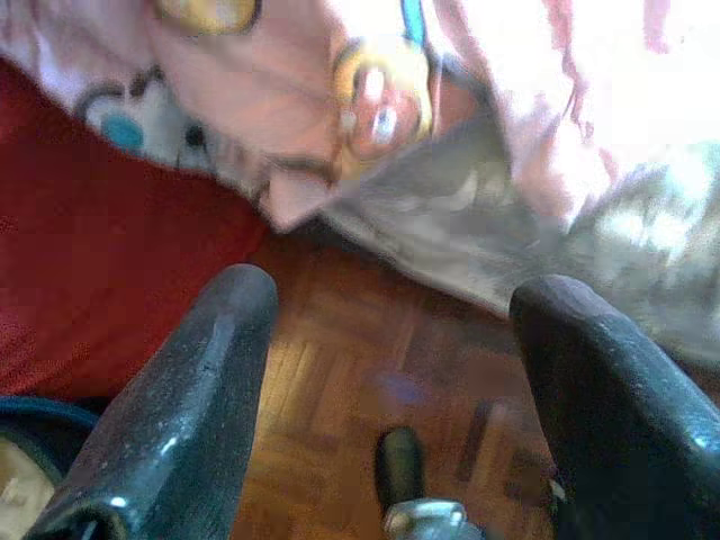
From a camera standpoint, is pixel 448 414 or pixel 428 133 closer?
pixel 428 133

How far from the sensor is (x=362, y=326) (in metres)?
0.71

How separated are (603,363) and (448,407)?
65.4 cm

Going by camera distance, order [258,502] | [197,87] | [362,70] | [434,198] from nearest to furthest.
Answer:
[362,70] < [197,87] < [434,198] < [258,502]

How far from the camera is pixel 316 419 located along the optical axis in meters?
0.68

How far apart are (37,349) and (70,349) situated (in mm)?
36

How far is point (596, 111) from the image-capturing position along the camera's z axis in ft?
0.94

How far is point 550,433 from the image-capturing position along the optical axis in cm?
8.7

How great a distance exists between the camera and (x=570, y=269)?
40.9cm

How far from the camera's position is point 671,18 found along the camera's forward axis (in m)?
0.28

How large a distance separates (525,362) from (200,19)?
26.7 centimetres

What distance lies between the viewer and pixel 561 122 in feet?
0.93

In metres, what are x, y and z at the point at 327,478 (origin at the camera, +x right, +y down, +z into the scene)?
(-0.047, 0.305, 0.668)

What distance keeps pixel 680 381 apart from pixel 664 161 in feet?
1.03

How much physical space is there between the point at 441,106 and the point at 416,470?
1.764 feet

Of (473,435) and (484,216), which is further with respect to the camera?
(473,435)

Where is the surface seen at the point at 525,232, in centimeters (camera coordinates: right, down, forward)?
(13.8, -3.2, 37.7)

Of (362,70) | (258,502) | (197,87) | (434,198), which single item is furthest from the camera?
(258,502)

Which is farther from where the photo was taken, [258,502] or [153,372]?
[258,502]

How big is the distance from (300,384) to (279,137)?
18.66 inches

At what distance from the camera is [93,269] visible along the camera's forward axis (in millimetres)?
420

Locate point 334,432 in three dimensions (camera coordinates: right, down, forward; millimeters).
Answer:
(-38, 241, 679)

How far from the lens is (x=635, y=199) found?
0.32 m
